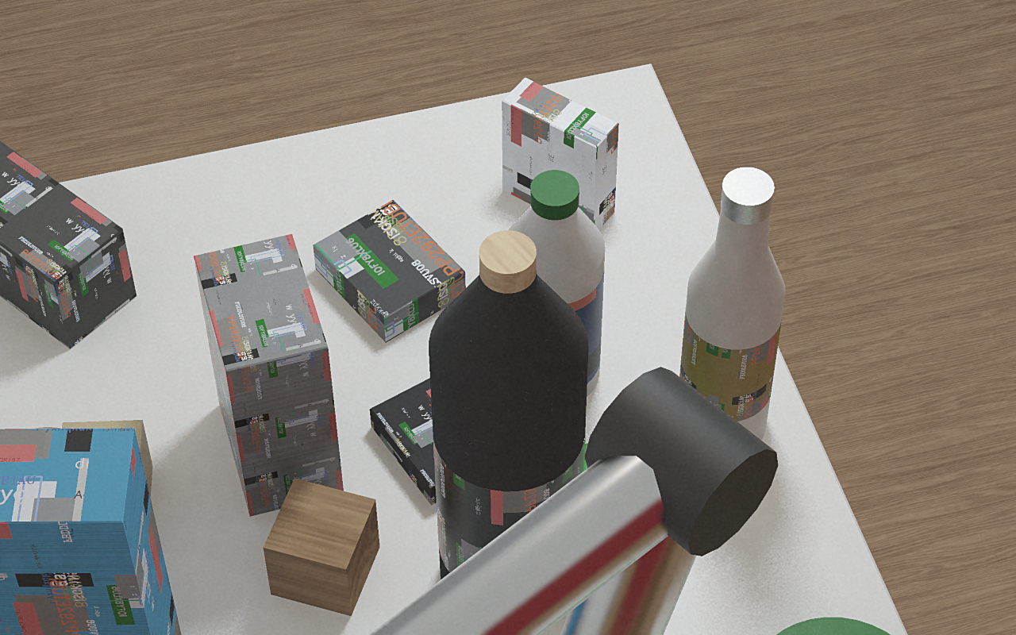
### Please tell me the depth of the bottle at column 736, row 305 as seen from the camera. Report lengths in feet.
~4.4 feet

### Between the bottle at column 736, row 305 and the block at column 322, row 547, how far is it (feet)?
~1.0 feet

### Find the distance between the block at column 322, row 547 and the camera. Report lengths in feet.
~4.5 feet

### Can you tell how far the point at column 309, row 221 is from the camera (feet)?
~5.3 feet

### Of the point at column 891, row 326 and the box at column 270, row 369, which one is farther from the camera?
the point at column 891, row 326

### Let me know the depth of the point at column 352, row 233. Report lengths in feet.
~5.1 feet

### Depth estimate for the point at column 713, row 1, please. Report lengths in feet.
~9.7 feet

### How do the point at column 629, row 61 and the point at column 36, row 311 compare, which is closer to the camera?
the point at column 36, row 311

